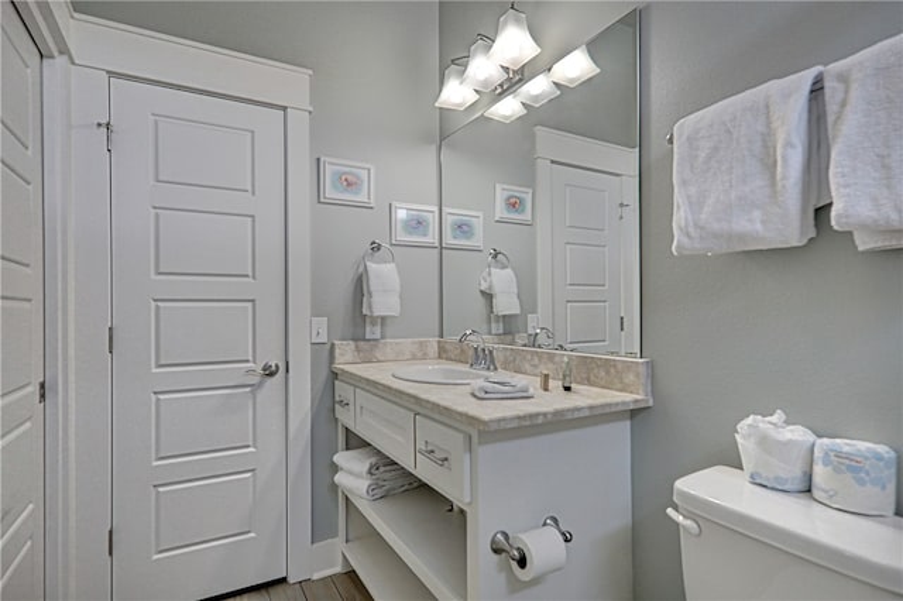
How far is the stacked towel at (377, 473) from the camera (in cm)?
188.9
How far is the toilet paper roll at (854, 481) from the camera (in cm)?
90.5
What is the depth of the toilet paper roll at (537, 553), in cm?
115.6
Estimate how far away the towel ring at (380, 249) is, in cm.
226.4
